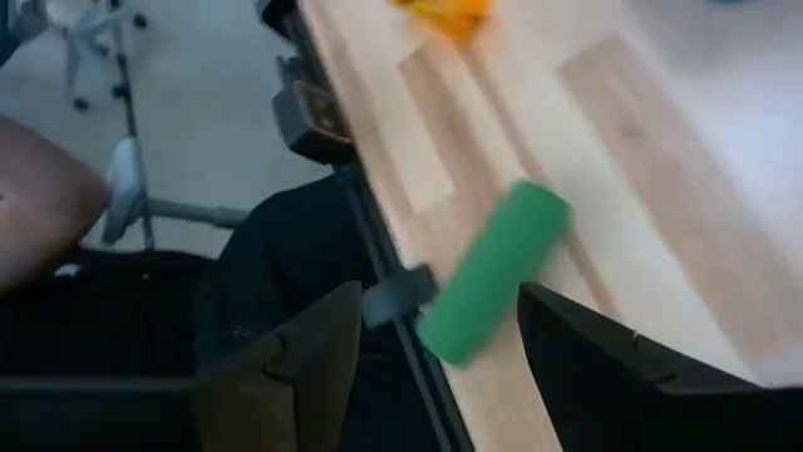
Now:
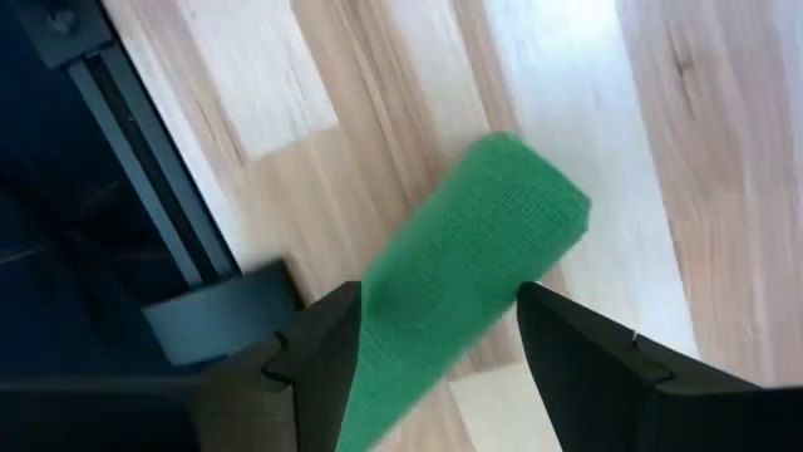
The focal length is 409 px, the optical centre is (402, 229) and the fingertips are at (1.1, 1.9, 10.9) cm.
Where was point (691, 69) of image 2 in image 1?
[635, 137]
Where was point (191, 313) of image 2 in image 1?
[379, 293]
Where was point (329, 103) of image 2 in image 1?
[451, 184]
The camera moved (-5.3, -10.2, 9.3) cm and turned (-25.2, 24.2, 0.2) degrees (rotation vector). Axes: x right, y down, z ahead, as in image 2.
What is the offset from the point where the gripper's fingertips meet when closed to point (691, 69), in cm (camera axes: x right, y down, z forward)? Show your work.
Match in image 1: (635, 137)
Lens distortion: small
With the camera's turn undone = (635, 137) rotated by (25.2, -24.2, -0.2) degrees = (463, -58)
Disparity in x = 463 - 691 = -228 px
Pixels from centre = 463 - 402 = 61 px
Depth = (focal length × move right - pixels from centre × move ahead) / disparity = (409 × (-5.3) - 61 × 9.3) / (-228) = (-2167.7 - 567.3) / (-228) = -2735 / (-228) = 12.0 cm
Right of the camera = (x - centre x) × depth / focal length = (691 - 402) × 12.0 / 409 = 8.5 cm
Down from the camera = (y - centre y) × depth / focal length = (69 - 229) × 12.0 / 409 = -4.7 cm
Offset = (right, down, depth) - fingertips = (8.5, -4.7, 12.0) - (1.1, 1.9, 10.9) = (7.4, -6.6, 1.1) cm
Between the fingers? no
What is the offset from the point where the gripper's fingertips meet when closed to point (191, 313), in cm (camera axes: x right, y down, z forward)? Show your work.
Match in image 1: (379, 293)
Lens distortion: small
With the camera's turn undone = (379, 293) rotated by (25.2, -24.2, -0.2) degrees = (183, 103)
Disparity in y = 103 - 313 = -210 px
Pixels from centre = 103 - 229 = -126 px
Depth = (focal length × move down - pixels from centre × move ahead) / disparity = (409 × (-10.2) - (-126) × 9.3) / (-210) = (-4171.8 - (-1171.8)) / (-210) = -3000 / (-210) = 14.3 cm
Right of the camera = (x - centre x) × depth / focal length = (191 - 402) × 14.3 / 409 = -7.4 cm
Down from the camera = (y - centre y) × depth / focal length = (313 - 229) × 14.3 / 409 = 2.9 cm
Offset = (right, down, depth) - fingertips = (-7.4, 2.9, 14.3) - (1.1, 1.9, 10.9) = (-8.5, 1.0, 3.4) cm
Between the fingers? no
